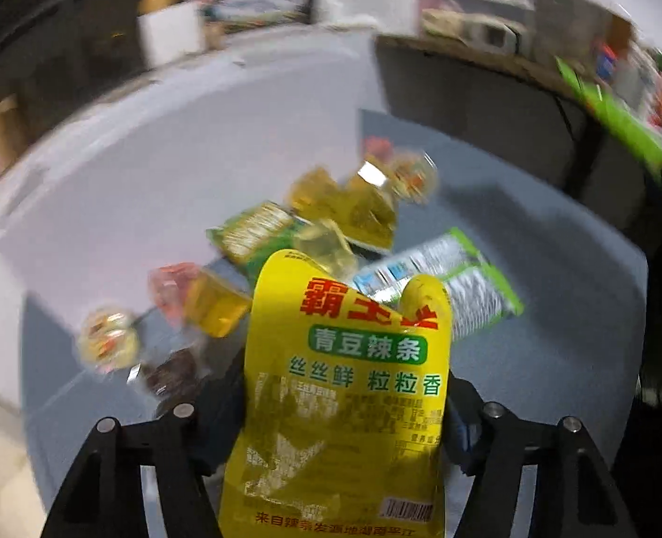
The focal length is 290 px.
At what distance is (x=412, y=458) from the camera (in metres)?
0.08

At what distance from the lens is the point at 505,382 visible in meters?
0.14

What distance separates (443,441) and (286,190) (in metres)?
0.20

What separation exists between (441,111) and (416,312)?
44.23 inches

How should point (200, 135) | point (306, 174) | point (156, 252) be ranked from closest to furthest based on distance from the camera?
point (200, 135), point (156, 252), point (306, 174)

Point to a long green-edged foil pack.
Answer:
(458, 280)

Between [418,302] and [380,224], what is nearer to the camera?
[418,302]

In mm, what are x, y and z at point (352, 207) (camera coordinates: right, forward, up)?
(14, 186, 40)

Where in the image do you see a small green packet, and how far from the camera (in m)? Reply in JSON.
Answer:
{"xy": [251, 233], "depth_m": 0.191}

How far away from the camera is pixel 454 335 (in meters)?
0.16

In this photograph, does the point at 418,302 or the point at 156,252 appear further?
the point at 156,252

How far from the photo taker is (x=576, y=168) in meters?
0.67

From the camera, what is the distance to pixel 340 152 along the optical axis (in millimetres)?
248

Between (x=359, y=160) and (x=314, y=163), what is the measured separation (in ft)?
0.20

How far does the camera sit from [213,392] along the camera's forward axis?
8.7 centimetres

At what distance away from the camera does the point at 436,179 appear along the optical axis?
266mm

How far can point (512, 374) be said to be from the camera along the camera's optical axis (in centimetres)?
13.7

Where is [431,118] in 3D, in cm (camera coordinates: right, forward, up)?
(36.8, 92.8, 56.2)

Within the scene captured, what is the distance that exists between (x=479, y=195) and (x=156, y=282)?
0.28m

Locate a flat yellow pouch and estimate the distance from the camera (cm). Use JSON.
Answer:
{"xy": [345, 403], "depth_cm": 9.2}
